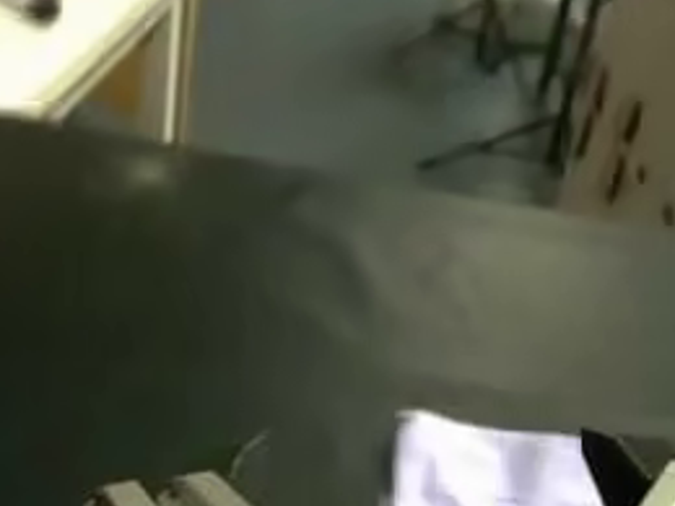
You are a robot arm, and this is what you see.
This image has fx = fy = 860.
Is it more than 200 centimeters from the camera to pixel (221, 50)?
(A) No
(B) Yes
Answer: B
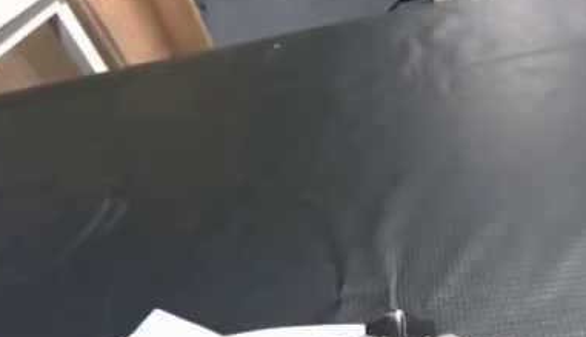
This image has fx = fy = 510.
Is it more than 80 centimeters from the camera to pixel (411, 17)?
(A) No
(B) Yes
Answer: A
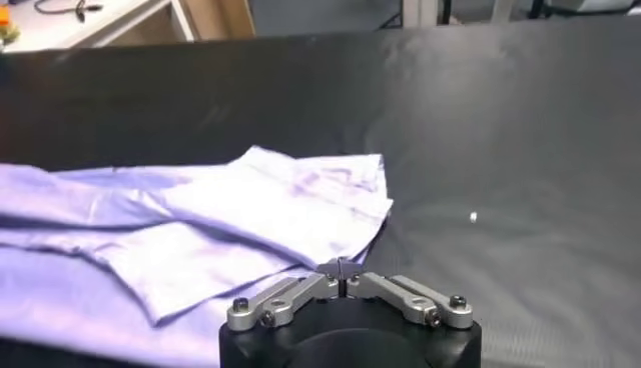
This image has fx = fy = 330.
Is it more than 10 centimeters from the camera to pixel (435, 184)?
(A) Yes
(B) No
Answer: A
